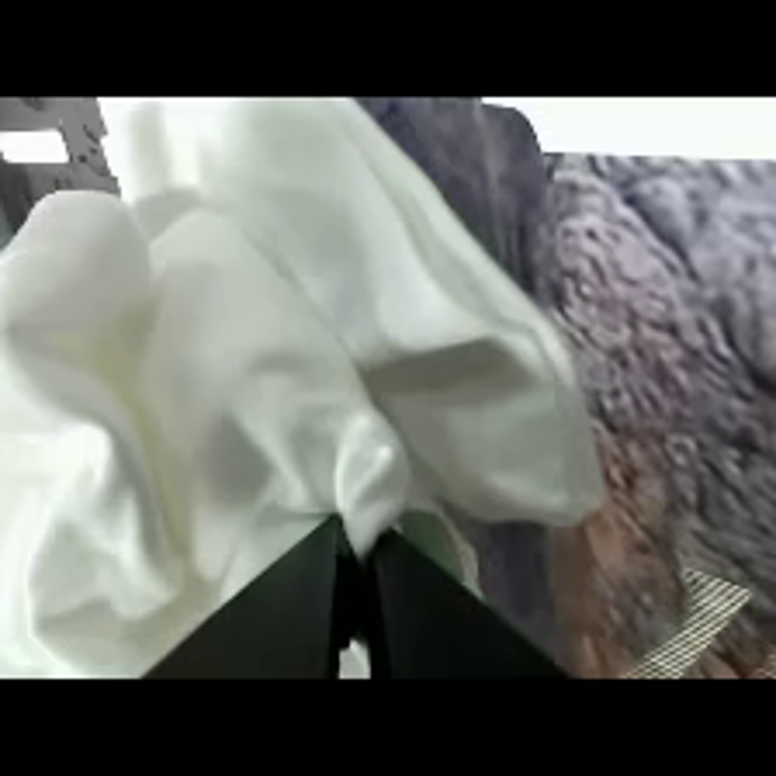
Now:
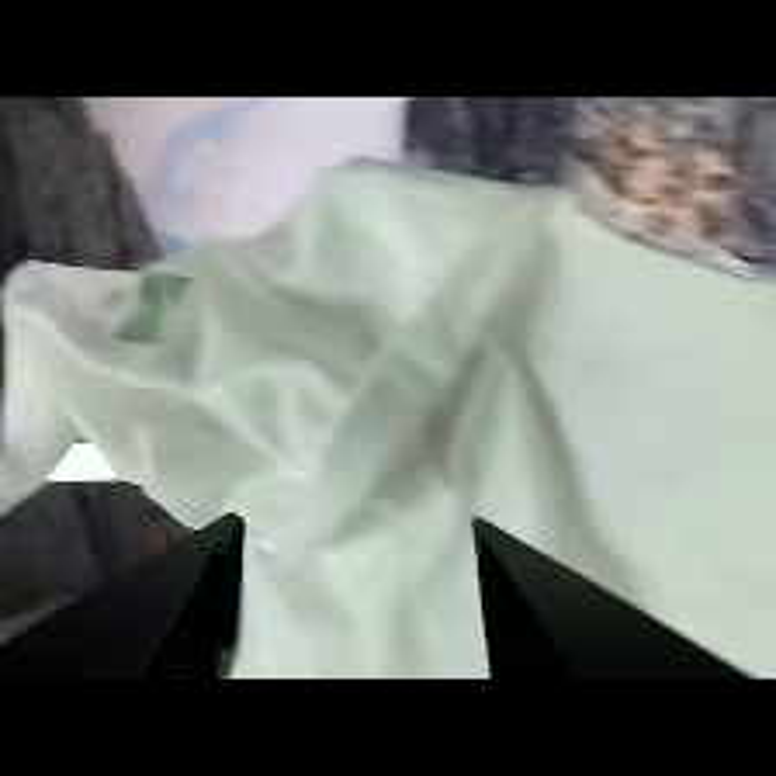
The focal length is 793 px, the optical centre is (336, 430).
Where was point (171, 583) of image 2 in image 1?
on the gripper
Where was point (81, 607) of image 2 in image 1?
on the gripper
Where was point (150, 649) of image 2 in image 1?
on the gripper
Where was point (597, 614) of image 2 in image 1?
on the gripper
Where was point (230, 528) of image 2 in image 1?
on the gripper
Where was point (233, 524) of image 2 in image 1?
on the gripper
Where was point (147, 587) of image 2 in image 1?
on the gripper
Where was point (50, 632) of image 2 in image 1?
on the gripper
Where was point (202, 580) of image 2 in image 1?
on the gripper
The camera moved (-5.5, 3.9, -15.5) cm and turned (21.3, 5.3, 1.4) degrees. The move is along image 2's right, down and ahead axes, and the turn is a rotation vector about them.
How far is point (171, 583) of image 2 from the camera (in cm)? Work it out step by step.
Same point in image 1: it moves with the camera, so can't triangulate
Estimated depth ≈ 12.8 cm
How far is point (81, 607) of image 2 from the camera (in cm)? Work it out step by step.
Same point in image 1: it moves with the camera, so can't triangulate
Estimated depth ≈ 11.7 cm
